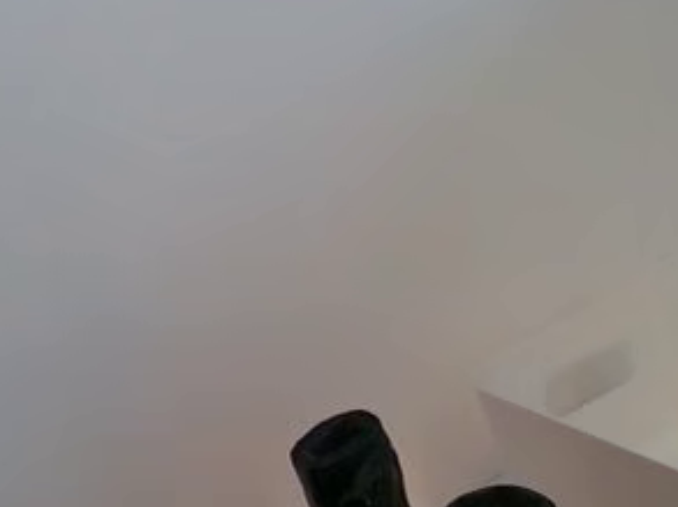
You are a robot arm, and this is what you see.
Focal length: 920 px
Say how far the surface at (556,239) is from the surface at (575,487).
Around 22.9 cm
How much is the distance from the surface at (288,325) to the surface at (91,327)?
Around 12.0 cm
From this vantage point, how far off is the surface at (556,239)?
Around 65.6 cm
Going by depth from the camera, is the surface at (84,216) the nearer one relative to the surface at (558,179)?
Yes
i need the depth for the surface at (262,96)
Around 53.6 cm
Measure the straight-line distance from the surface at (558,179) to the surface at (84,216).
Around 33.3 cm
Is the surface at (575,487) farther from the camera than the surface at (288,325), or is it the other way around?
The surface at (288,325)
